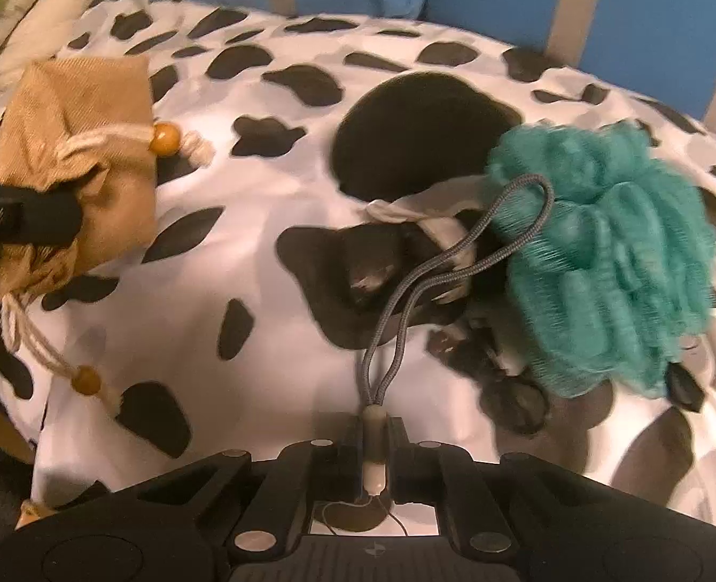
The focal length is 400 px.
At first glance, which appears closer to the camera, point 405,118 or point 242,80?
point 405,118

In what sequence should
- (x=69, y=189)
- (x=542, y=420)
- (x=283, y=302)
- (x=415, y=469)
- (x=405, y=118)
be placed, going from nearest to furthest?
(x=415, y=469) < (x=69, y=189) < (x=542, y=420) < (x=283, y=302) < (x=405, y=118)

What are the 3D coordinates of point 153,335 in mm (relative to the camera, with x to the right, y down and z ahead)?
(-104, 20, 184)

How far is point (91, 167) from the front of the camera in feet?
0.36

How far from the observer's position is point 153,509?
0.189ft

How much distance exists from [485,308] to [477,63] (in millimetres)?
338

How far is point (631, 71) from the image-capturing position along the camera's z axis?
351 mm

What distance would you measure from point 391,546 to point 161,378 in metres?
0.16

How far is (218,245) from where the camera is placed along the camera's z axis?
216 millimetres

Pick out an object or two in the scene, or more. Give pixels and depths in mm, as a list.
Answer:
- wooden bead (165, 139): 123 mm
- teal loofah (605, 259): 118 mm

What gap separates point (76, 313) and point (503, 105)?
37.3cm

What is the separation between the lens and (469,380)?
174 millimetres

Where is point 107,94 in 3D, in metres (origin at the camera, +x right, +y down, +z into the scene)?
(-0.097, -0.079, 0.120)

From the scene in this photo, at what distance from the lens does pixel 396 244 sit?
0.597 feet

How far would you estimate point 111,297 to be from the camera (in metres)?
0.19

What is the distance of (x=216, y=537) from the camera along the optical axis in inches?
2.22

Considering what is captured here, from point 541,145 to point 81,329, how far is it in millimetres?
237

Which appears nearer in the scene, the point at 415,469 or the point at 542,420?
the point at 415,469
